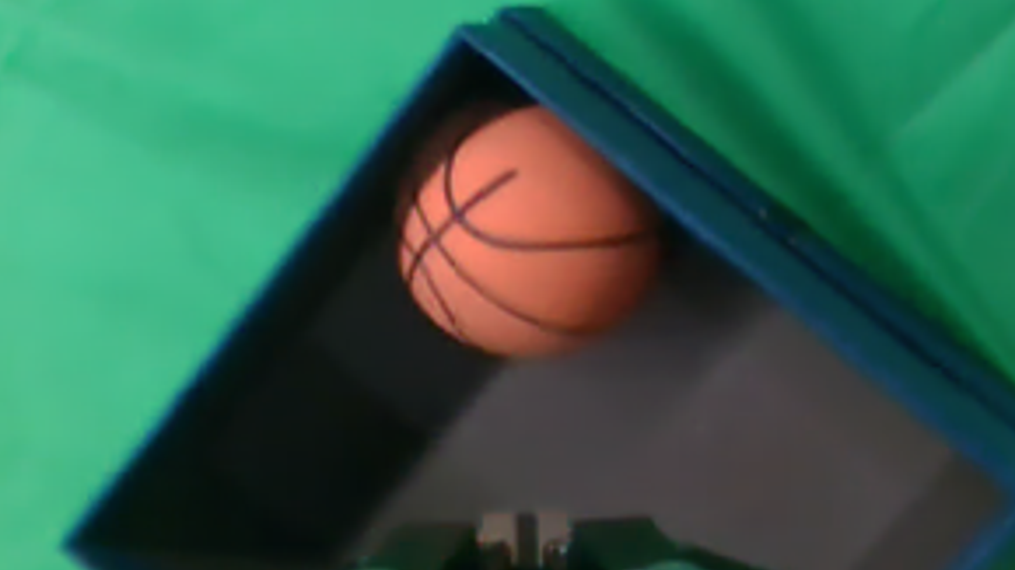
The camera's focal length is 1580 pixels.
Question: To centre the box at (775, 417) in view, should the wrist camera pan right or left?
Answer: right

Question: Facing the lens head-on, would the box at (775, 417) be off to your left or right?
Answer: left

